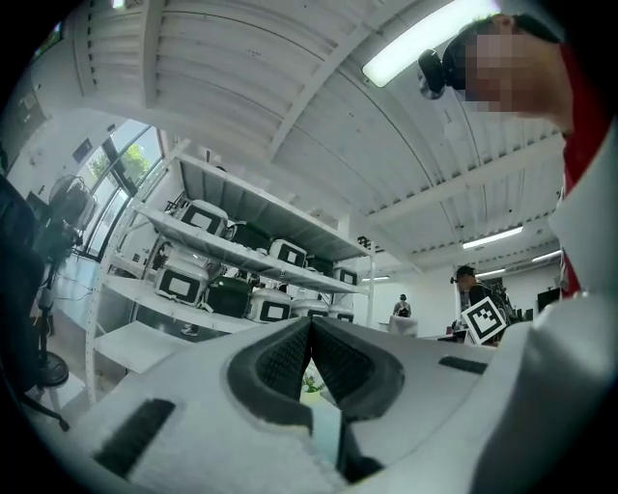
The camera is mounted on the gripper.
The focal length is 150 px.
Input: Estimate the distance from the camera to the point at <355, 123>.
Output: 1.23 m
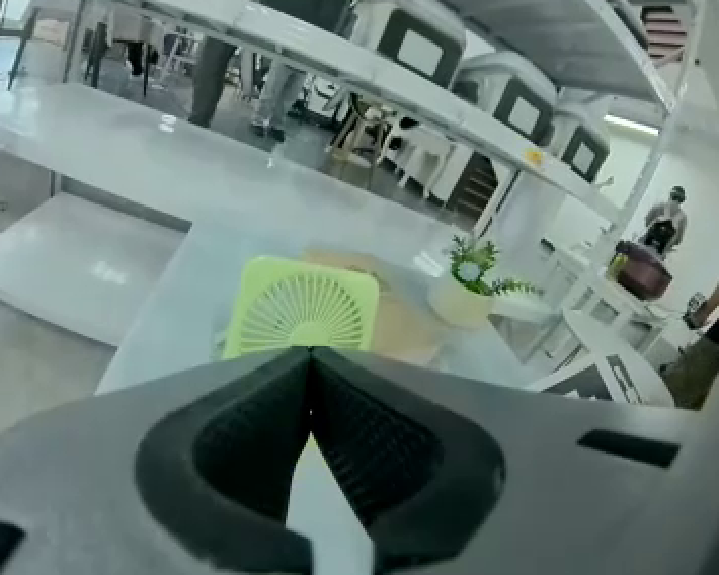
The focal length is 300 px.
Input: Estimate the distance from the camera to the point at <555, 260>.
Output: 1.66 m
